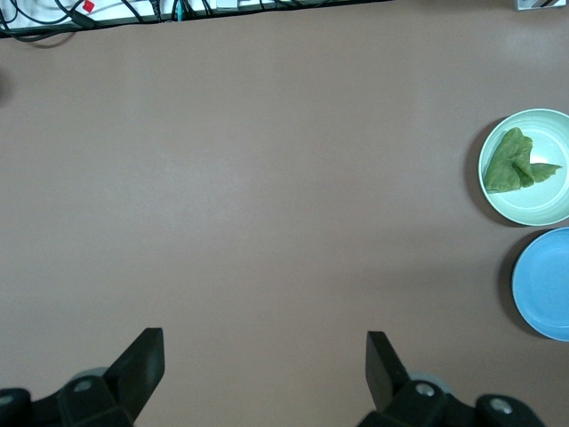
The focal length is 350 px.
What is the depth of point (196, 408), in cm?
63.8
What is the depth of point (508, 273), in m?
0.613
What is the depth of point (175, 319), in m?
0.635
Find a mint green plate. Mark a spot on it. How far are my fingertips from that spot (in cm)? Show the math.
Where the fingertips would meet: at (265, 347), depth ~ 16.4 cm
Mint green plate: at (540, 204), depth ~ 60.4 cm
Ahead = object depth - fingertip depth = 60.4 - 16.4 = 44.0 cm
Right of the fingertips ~ 45.8 cm
Down from the fingertips ~ -8.6 cm
Total distance = sqrt(ahead**2 + right**2 + down**2) = sqrt(44.0**2 + 45.8**2 + (-8.6)**2) = 64.1 cm
